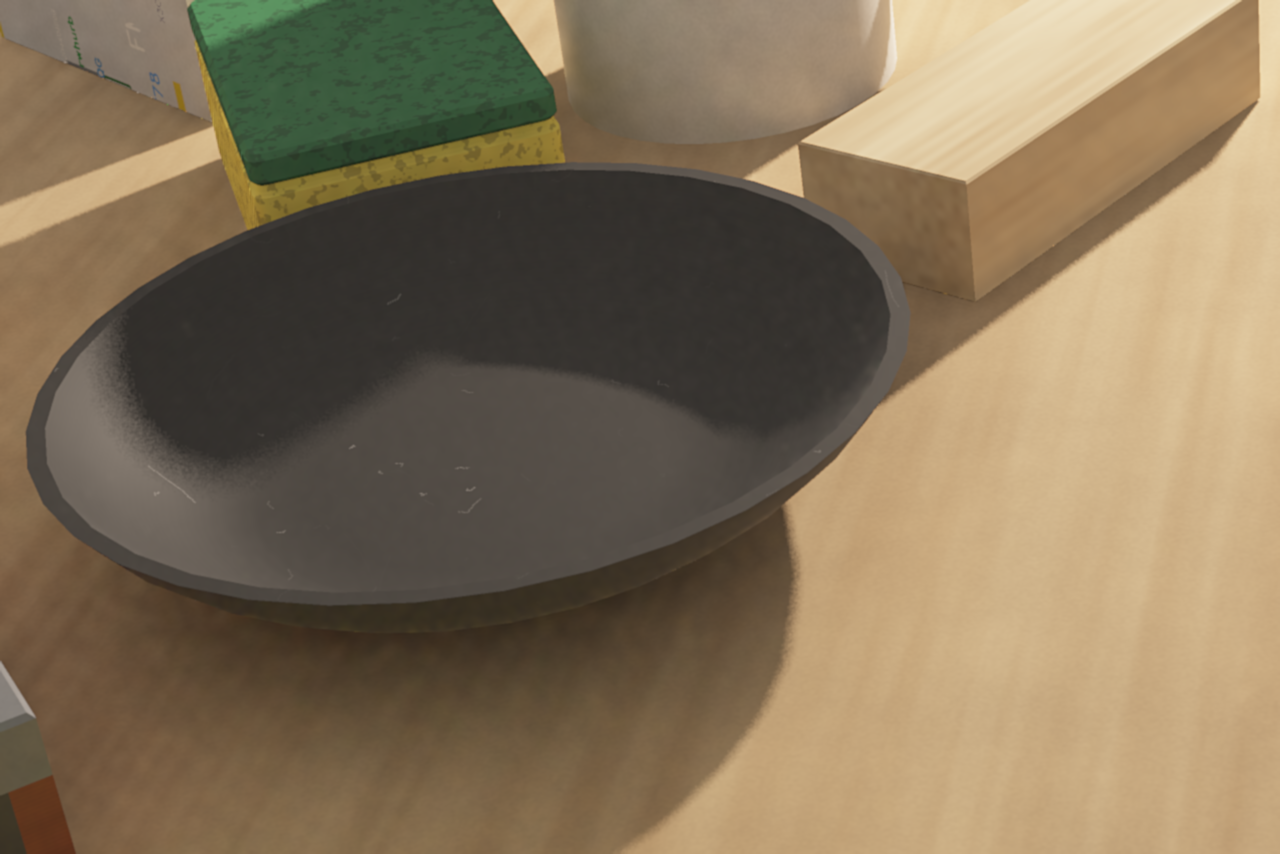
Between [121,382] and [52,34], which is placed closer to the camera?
[121,382]

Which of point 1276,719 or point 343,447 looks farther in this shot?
point 343,447

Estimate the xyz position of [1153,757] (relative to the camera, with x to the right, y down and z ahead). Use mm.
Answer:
(66, 43, 352)

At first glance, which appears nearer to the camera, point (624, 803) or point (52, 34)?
point (624, 803)

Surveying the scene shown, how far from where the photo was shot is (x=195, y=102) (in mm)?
578

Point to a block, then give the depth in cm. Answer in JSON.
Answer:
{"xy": [1030, 131], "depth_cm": 46.7}

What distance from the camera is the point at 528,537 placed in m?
0.410

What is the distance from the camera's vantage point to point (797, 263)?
0.445 meters

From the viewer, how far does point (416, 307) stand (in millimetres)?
469

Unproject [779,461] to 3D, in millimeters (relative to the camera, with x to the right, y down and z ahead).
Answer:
(21, 5, 410)

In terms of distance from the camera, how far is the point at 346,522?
421 millimetres

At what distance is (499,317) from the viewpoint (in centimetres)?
46.7

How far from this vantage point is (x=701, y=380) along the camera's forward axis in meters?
0.444

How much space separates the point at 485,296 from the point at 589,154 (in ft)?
0.254

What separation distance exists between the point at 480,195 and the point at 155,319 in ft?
0.203

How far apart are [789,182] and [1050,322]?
0.078 metres

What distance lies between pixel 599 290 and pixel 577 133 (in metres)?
0.090

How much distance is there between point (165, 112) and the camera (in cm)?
58.6
